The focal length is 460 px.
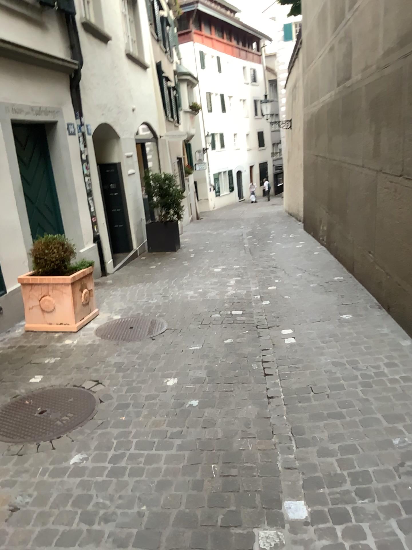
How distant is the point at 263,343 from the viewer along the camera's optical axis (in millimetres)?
3848

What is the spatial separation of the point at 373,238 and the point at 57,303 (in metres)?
3.18

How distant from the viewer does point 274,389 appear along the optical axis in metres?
3.06

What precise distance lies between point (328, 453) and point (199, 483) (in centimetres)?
68

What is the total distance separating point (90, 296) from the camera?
4.94 meters

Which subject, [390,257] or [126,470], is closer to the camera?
[126,470]

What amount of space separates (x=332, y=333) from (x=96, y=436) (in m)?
2.17

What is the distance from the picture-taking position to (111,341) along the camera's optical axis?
164 inches

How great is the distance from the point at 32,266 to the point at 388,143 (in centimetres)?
353

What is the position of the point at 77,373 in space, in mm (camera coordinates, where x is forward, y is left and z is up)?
(3521, 999, -774)

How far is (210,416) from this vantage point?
277 centimetres

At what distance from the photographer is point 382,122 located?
4047 mm

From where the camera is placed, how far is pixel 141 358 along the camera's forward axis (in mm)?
3725

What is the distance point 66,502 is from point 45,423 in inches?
31.6

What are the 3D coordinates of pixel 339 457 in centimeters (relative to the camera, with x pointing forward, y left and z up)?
(229, -66, -92)

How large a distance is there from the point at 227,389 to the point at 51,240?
96.5 inches

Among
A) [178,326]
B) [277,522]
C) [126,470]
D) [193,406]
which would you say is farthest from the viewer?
[178,326]

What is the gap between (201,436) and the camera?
2576 mm

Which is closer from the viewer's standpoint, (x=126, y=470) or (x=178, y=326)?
(x=126, y=470)

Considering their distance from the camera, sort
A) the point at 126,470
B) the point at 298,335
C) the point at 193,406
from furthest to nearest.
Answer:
the point at 298,335 → the point at 193,406 → the point at 126,470

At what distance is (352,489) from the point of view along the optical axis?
207 centimetres

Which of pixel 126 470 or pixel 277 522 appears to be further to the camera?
pixel 126 470

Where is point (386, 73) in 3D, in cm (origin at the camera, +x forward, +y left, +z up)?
(384, -151, 168)
